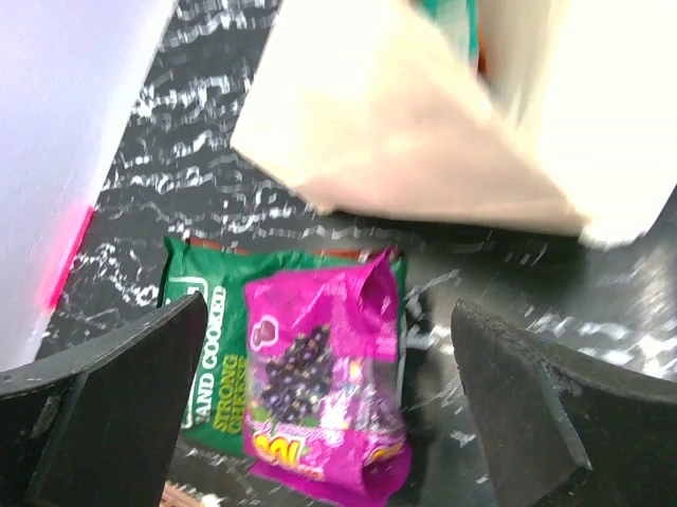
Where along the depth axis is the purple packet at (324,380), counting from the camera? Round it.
0.30 m
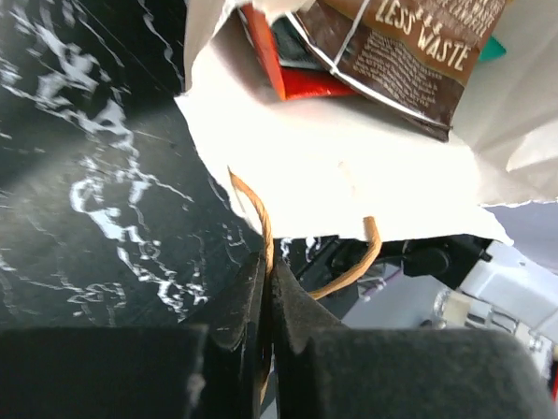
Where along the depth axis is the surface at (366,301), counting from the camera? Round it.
0.57 m
